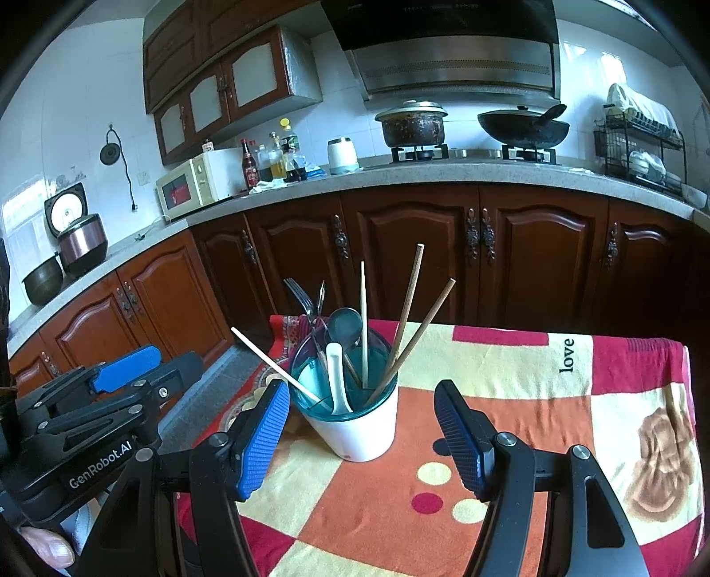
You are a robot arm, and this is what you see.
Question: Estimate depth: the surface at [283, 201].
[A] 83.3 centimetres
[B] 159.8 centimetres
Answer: [A] 83.3 centimetres

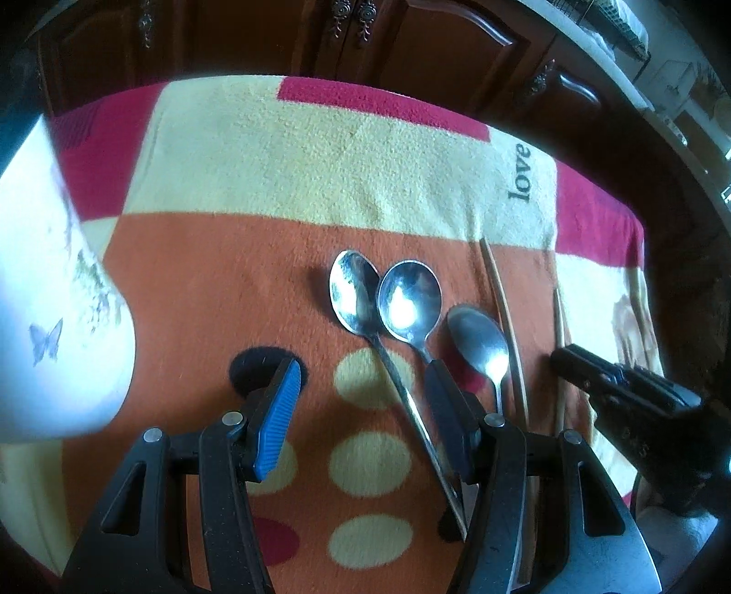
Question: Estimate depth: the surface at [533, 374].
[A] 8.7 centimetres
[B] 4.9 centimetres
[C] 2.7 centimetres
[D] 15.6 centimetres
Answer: [D] 15.6 centimetres

